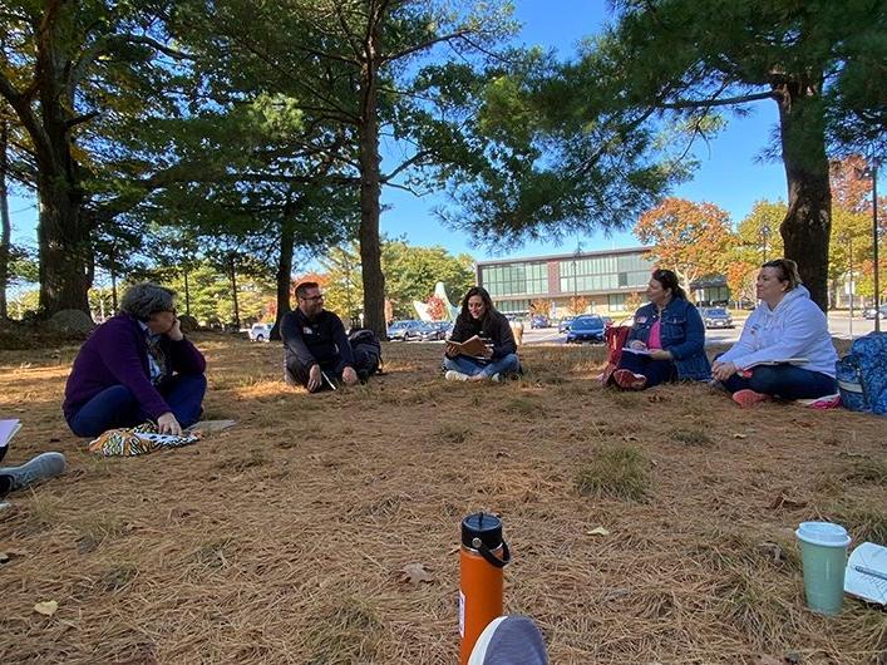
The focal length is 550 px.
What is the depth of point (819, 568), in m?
1.27
